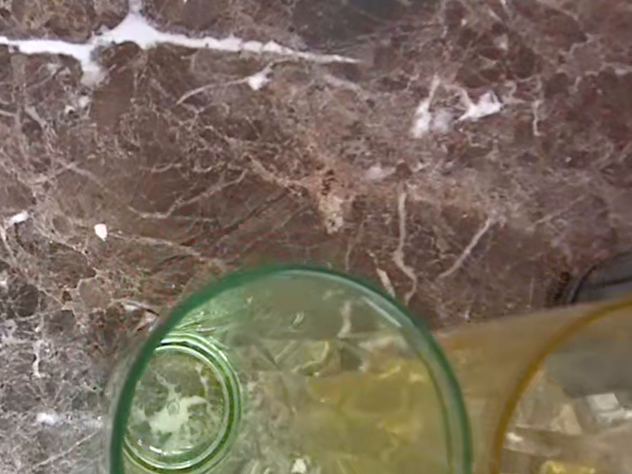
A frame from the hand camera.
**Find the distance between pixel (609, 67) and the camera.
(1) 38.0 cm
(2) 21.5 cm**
1

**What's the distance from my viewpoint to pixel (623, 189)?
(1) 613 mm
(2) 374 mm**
2

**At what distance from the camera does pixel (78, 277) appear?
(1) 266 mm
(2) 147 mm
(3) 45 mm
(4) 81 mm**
1

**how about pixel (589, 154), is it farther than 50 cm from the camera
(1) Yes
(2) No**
2

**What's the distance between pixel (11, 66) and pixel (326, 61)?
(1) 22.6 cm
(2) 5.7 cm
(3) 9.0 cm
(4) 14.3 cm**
4

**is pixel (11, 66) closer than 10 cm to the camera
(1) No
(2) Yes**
1

